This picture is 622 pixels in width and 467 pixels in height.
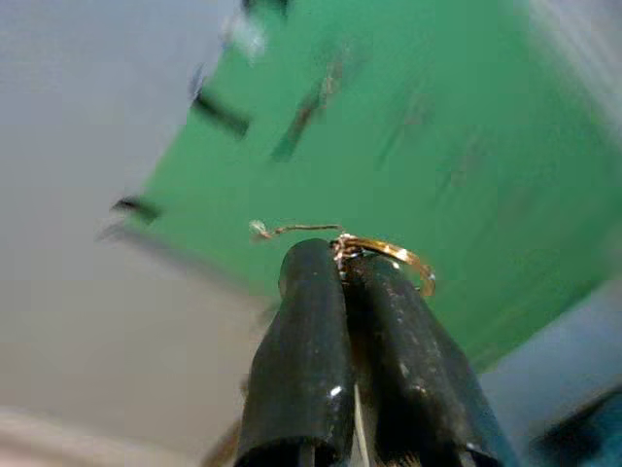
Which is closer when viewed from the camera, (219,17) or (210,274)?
(219,17)

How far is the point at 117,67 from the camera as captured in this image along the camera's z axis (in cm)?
38.0

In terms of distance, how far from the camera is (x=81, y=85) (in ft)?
1.275

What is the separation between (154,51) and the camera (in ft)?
1.219

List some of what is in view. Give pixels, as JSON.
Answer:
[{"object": "thin gold key ring", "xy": [402, 254]}]

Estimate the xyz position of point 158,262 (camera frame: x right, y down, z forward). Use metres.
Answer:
(-0.192, 0.042, 0.497)

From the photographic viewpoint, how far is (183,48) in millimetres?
369

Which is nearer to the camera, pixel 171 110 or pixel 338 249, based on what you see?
pixel 338 249

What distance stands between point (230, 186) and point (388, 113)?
188 millimetres

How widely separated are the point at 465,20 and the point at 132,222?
0.412m

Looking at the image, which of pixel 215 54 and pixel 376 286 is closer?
pixel 376 286

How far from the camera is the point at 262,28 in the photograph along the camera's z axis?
359 mm

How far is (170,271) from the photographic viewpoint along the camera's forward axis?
1.661 feet

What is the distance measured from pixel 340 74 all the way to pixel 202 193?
0.198 metres

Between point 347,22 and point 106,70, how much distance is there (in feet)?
0.776

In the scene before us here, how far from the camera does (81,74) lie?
0.383 metres

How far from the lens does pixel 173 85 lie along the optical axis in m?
0.386

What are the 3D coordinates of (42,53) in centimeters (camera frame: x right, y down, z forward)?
(-25.6, -16.8, 37.4)
